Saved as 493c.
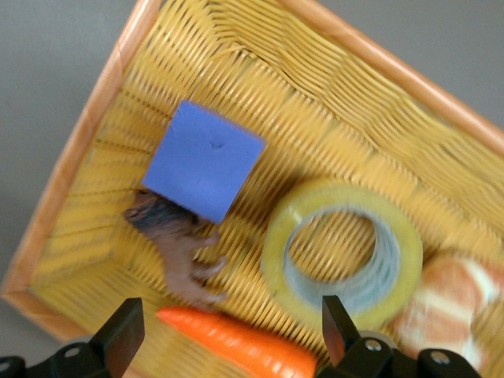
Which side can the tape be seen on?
right
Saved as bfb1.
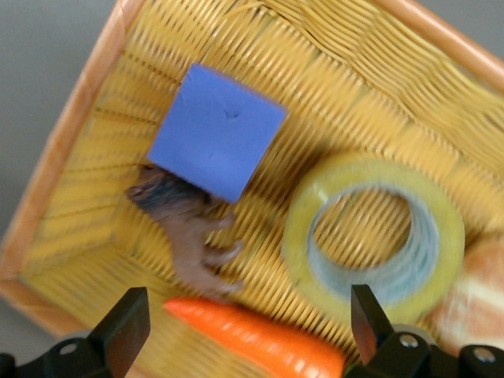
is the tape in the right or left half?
right
